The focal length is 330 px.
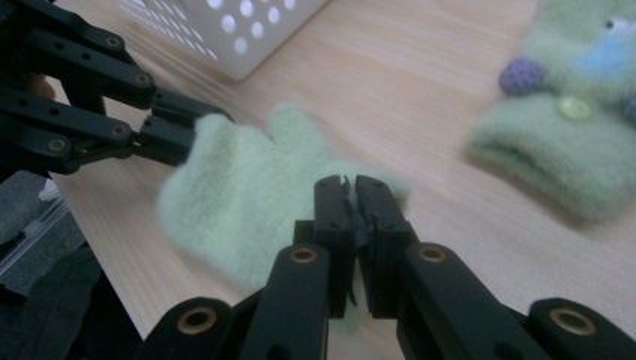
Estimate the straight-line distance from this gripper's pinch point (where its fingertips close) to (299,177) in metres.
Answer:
0.023

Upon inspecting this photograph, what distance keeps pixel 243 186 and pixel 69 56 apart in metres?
0.100

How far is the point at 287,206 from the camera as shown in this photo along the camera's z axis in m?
0.118

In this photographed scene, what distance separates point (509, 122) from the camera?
0.131 metres

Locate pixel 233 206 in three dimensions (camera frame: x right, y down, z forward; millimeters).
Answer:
(-33, 10, 129)

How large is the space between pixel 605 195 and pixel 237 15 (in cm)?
19.4

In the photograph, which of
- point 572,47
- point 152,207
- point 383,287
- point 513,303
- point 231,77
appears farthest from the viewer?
point 231,77

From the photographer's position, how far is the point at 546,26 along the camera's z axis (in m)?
0.159

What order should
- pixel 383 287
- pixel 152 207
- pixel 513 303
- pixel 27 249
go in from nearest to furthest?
pixel 383 287, pixel 513 303, pixel 152 207, pixel 27 249

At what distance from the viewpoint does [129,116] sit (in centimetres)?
24.3

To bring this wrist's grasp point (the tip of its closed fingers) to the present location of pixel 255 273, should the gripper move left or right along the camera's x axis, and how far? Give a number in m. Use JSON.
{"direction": "left", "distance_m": 0.030}

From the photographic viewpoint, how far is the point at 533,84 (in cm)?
13.4

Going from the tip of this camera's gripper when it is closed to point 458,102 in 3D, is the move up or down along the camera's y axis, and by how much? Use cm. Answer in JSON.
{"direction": "up", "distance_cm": 4.5}

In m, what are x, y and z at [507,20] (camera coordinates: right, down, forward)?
(0.104, -0.087, 0.177)

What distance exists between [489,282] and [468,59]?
0.381 ft

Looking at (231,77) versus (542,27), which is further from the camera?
(231,77)

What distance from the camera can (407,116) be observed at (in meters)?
0.166

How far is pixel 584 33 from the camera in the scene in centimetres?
14.6

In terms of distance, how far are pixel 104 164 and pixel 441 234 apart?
21.9cm

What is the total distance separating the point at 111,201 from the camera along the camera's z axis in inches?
7.95

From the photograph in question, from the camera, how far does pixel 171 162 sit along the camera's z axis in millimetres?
164

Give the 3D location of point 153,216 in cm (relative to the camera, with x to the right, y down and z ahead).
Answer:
(-9.3, 2.1, 18.5)

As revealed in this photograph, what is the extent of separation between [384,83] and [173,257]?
14.6 cm

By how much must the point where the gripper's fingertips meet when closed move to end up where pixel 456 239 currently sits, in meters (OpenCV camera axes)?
(0.047, 0.017, 0.017)

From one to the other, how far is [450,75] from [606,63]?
6.2 centimetres

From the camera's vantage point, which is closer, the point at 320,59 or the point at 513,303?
the point at 513,303

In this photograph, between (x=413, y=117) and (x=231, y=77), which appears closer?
(x=413, y=117)
